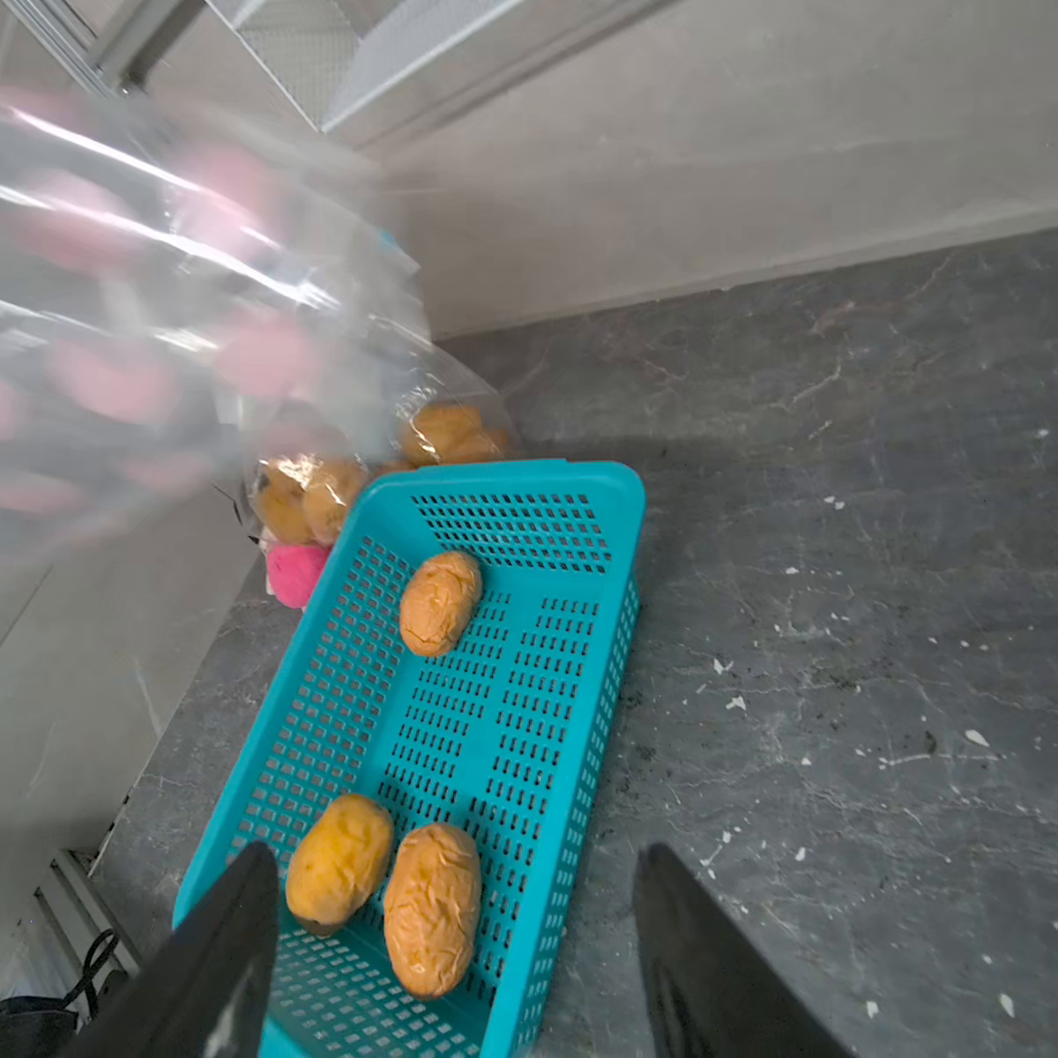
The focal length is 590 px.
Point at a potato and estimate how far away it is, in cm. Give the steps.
Position in the image: (432, 905)
Edge pixels: (384, 905), (479, 917)
Span in the image = sqrt((479 - 384)^2 + (917 - 905)^2) = 96 px
True span ≈ 5.9 cm
Distance = focal length * true span / span in the image = 590 * 5.9 / 96 = 36.3 cm
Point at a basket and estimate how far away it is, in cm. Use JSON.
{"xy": [467, 736], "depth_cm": 45.8}
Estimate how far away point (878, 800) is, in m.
0.305
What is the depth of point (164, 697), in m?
0.772
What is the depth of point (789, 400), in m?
0.449
